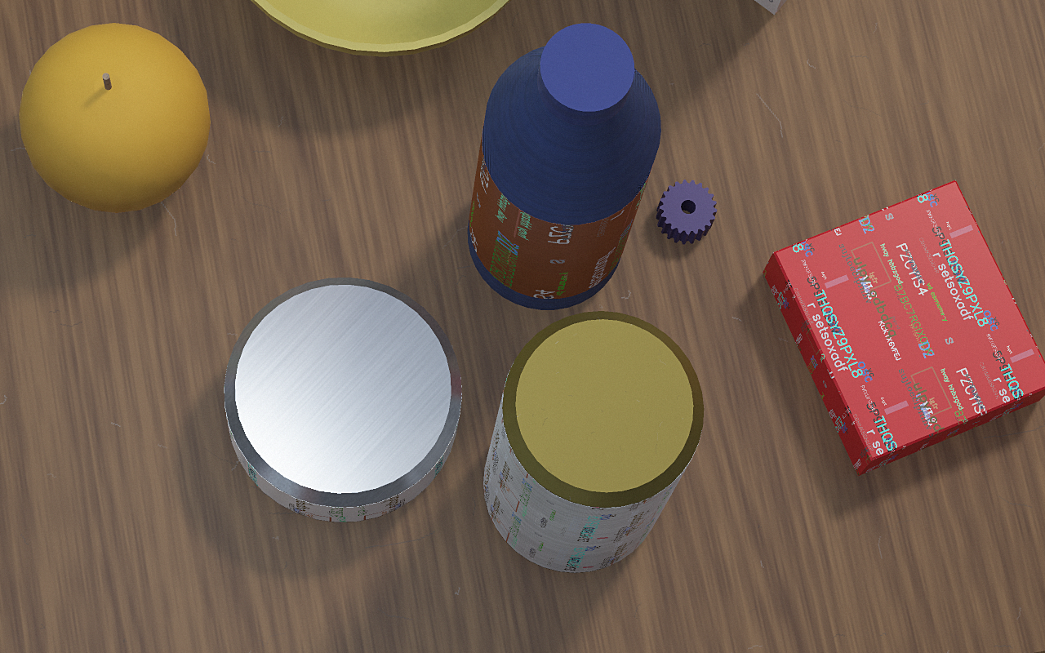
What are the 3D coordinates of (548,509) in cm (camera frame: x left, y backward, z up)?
(-0.9, -87.7, -6.1)

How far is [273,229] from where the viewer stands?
3.267 feet

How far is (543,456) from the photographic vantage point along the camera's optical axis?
33.59 inches

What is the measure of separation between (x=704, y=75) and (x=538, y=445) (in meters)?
0.228

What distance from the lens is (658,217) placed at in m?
1.005

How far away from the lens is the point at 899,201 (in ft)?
3.333

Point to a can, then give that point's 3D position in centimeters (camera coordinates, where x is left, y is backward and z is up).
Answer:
(343, 399), at (6.4, -94.3, -2.6)

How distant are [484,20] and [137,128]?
13.8 cm

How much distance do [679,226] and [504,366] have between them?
3.32 inches

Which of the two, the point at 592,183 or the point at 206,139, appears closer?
the point at 592,183

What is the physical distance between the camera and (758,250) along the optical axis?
1007 millimetres

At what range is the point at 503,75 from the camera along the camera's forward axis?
0.889m

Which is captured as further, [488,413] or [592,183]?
[488,413]

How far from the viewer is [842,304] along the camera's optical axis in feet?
3.199

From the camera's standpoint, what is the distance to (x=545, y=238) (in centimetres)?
91.2

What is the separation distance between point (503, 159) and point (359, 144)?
14.1 cm

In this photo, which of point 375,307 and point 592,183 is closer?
point 592,183

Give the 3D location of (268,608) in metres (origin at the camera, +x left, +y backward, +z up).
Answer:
(0.092, -0.956, -0.102)
